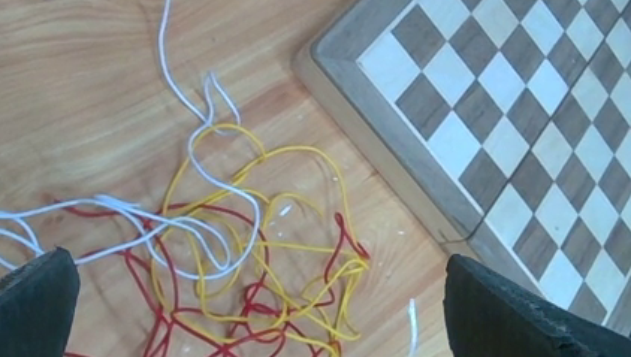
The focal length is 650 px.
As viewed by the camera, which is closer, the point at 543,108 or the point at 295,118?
the point at 295,118

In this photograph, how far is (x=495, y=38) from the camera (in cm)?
42.5

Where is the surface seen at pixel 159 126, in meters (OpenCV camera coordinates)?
(-0.080, -0.026, 0.323)

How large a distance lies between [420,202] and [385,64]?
8.3cm

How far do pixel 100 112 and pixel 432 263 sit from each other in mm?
215

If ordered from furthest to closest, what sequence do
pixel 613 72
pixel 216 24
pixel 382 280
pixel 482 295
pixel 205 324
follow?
pixel 613 72, pixel 382 280, pixel 216 24, pixel 205 324, pixel 482 295

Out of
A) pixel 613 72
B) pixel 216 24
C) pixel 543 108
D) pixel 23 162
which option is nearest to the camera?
pixel 23 162

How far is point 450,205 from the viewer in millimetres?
382

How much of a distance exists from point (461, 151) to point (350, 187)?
0.07 meters

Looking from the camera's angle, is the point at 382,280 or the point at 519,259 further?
the point at 519,259

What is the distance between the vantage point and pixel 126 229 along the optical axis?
30.6 centimetres

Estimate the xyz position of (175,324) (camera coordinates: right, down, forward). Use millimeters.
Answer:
(-69, 72, 311)

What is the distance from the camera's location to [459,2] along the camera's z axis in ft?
1.36

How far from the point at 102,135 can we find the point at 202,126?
52mm

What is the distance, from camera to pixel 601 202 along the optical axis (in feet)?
1.49

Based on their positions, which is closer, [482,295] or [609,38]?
[482,295]

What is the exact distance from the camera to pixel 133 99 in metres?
0.32

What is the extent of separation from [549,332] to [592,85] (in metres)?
0.41

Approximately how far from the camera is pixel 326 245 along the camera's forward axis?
0.36m

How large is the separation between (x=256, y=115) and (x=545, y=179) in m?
0.20

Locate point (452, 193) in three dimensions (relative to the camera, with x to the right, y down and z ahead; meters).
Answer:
(0.079, 0.009, 0.384)

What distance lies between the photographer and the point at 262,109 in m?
0.36

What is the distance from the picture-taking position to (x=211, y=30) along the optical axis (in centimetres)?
34.7
